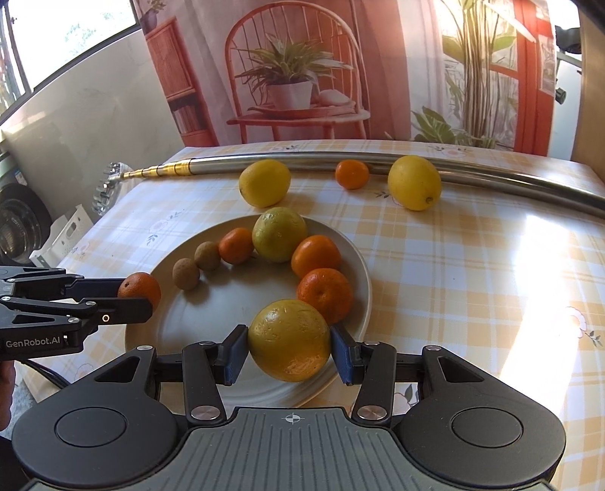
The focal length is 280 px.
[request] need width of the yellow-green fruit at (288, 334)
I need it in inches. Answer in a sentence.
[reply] From the image, the width of the yellow-green fruit at (288, 334) is estimated at 1.5 inches.
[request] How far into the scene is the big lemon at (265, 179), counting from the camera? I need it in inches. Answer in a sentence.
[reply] Measured from the camera, the big lemon at (265, 179) is 11.8 inches away.
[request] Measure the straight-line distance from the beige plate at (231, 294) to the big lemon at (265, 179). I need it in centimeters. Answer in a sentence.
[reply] The estimated distance from the big lemon at (265, 179) to the beige plate at (231, 294) is 13.5 centimeters.
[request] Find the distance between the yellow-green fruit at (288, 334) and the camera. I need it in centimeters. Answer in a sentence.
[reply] The yellow-green fruit at (288, 334) appears at a camera distance of 11.7 centimeters.
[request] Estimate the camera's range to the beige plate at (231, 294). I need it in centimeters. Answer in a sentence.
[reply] Measured from the camera, the beige plate at (231, 294) is 24.0 centimeters away.
